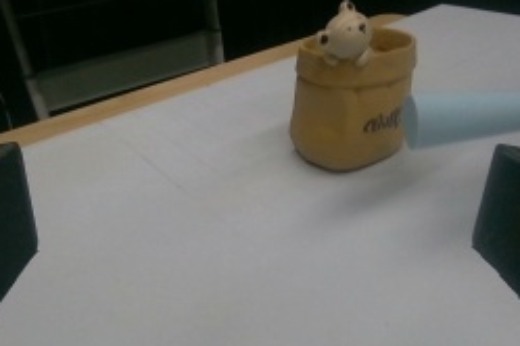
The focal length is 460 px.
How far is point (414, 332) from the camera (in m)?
0.195
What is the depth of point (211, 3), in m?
1.790
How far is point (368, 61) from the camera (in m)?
0.268
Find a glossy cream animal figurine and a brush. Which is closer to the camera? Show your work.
Glossy cream animal figurine: pixel (343, 38), depth ≈ 25.4 cm
Brush: pixel (445, 117), depth ≈ 22.4 cm
Depths: 22.4 < 25.4
Closer: brush
